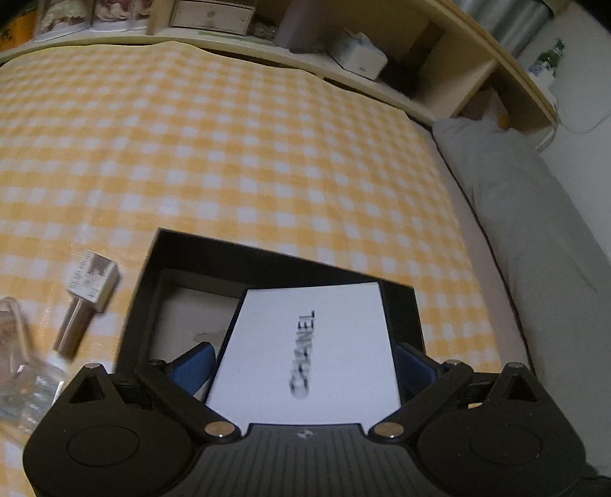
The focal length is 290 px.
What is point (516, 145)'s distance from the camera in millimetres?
519

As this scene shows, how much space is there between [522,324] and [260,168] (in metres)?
0.479

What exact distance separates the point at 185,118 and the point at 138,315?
10.73 inches

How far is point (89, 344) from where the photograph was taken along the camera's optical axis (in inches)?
6.17

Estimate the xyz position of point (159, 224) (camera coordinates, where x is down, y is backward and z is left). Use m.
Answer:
(-0.024, -0.233, 0.130)

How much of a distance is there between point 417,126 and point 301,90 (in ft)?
0.986

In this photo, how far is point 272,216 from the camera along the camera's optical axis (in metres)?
0.285

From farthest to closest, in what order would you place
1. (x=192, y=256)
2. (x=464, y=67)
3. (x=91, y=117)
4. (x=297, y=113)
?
(x=464, y=67) → (x=297, y=113) → (x=91, y=117) → (x=192, y=256)

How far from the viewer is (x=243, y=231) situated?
262 mm

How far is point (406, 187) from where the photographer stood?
416 millimetres

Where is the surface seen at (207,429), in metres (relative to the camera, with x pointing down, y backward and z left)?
(0.043, -0.056, 0.024)

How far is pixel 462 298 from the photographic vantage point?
0.336 m

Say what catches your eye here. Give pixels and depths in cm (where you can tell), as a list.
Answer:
- open black box (267, 264): 19.5 cm
- yellow checked cloth (228, 152): 31.1 cm
- grey pillow (535, 229): 39.4 cm
- white box printed CHANEL (309, 344)
- tissue box (359, 56): 53.5 cm

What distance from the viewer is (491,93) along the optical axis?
649mm

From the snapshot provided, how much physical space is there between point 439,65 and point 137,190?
804 mm

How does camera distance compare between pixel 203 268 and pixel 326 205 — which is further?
pixel 326 205

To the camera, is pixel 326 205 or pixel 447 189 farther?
pixel 447 189

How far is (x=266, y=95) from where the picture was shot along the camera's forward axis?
1.320 ft
